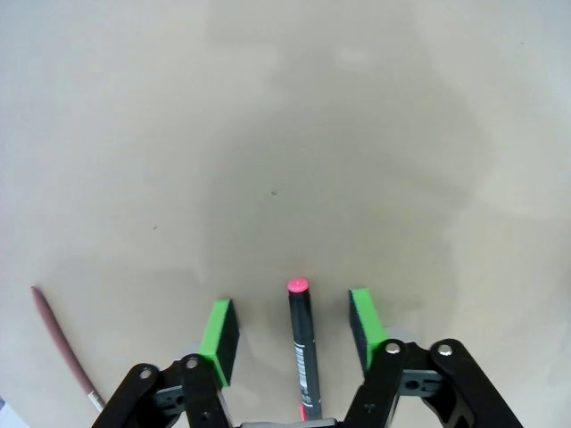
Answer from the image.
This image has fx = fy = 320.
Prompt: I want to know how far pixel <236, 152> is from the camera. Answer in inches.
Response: 4.9 in

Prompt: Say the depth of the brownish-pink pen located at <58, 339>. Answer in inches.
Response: 6.8 in

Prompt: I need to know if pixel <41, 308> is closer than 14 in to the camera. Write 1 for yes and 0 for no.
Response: 1

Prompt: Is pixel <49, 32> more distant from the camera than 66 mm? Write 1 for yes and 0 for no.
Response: 1

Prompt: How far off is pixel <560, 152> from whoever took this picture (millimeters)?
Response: 115 mm

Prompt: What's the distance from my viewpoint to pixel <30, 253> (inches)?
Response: 5.9 in

